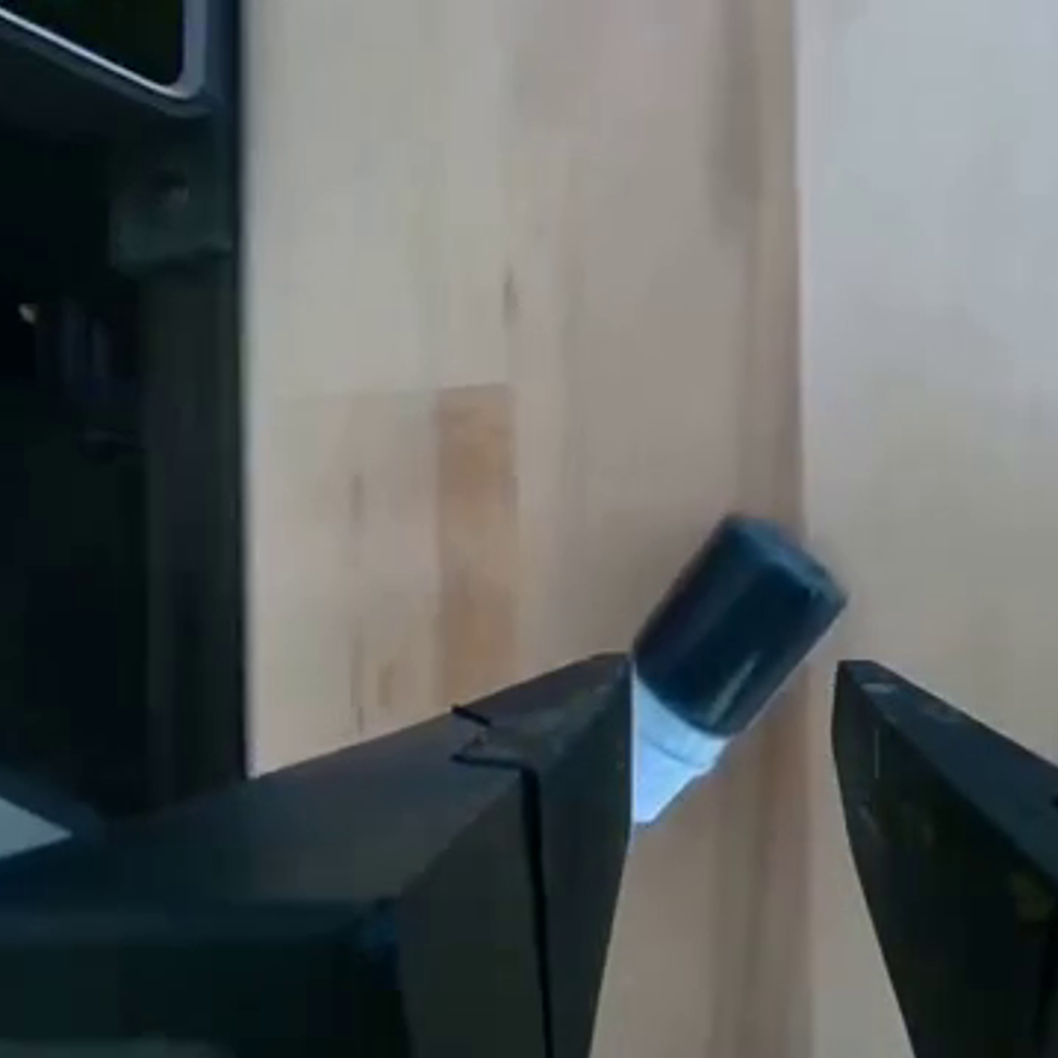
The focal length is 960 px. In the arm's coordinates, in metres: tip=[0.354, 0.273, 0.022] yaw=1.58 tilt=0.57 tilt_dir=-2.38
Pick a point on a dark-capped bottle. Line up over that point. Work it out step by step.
Dark-capped bottle: at (723, 646)
Spot straight below the gripper: (780, 680)
Offset right in the image ≈ -0.007 m
Offset up in the image ≈ 0.004 m
Image right, in the arm's axes = (cos(yaw), sin(yaw)) = (cos(1.58), sin(1.58)) = (-0.009, 1.000)
Image up, in the arm's axes = (-sin(yaw), cos(yaw)) = (-1.000, -0.009)
Move = offset right × image right + offset up × image up = -0.007 × (-0.009, 1.000) + 0.004 × (-1.000, -0.009) = (-0.004, -0.007) m
Goal = tip + move = (0.354, 0.273) + (-0.004, -0.007) = (0.350, 0.266) m
Length of the move = √((-0.004)² + (-0.007)²) = 0.008 m
Lined up before moving (within 0.02 m)? 0.008 < 0.02, so yes
